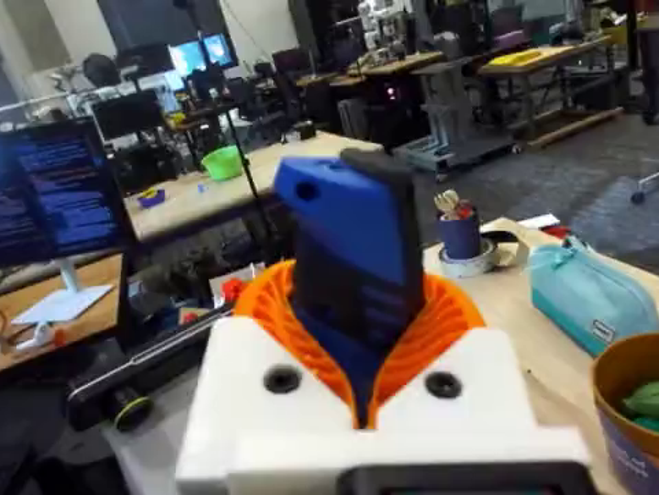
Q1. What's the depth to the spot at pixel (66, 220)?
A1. about 118.8 cm

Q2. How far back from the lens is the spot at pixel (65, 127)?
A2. about 111.8 cm

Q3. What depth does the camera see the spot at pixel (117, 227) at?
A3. about 120.0 cm

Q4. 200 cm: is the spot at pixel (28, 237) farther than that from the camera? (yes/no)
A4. no

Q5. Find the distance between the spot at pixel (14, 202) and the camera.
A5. about 116.9 cm

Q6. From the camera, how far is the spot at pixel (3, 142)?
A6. about 112.4 cm

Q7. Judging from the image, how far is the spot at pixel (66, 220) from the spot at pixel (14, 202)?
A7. about 11.6 cm

